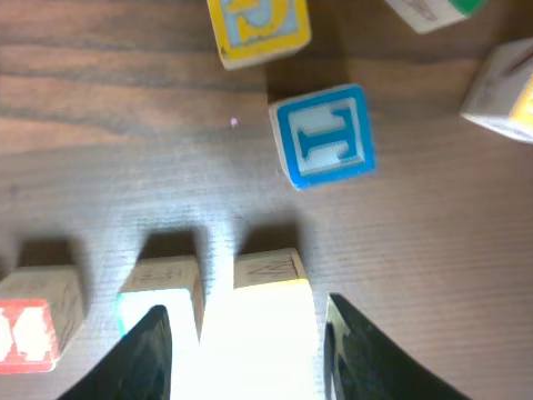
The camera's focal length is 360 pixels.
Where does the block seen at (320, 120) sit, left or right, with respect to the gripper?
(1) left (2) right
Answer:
2
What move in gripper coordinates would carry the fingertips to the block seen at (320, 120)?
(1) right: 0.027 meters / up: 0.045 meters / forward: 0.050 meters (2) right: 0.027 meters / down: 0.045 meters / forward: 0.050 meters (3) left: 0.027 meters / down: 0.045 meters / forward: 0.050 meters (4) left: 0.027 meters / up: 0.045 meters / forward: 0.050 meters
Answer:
1
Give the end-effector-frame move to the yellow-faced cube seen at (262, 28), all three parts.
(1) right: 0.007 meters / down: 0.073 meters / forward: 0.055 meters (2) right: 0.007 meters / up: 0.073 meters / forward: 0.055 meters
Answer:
2
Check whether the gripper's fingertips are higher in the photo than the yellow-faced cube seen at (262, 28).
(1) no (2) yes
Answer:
1
